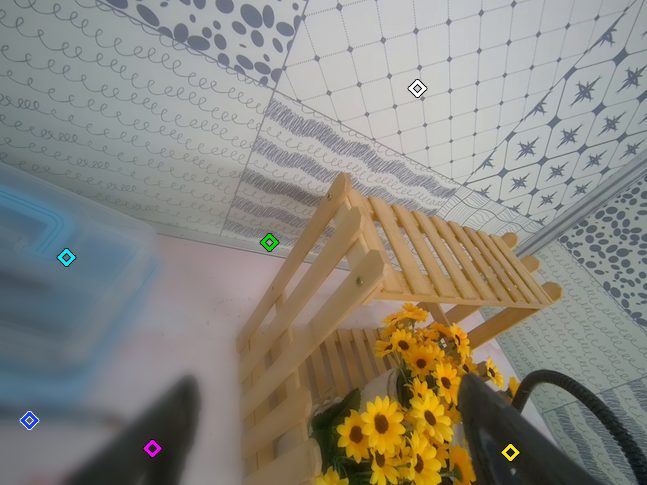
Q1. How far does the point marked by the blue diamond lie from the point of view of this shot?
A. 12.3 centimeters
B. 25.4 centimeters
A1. B.

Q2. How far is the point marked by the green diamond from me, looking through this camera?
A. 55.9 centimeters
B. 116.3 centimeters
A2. A.

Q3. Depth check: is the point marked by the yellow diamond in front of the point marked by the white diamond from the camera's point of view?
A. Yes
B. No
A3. A.

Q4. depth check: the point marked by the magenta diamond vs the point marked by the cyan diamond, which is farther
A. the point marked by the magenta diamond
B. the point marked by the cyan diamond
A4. B.

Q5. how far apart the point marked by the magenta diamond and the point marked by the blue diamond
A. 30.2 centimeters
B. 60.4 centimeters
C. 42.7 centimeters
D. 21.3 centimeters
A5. A.

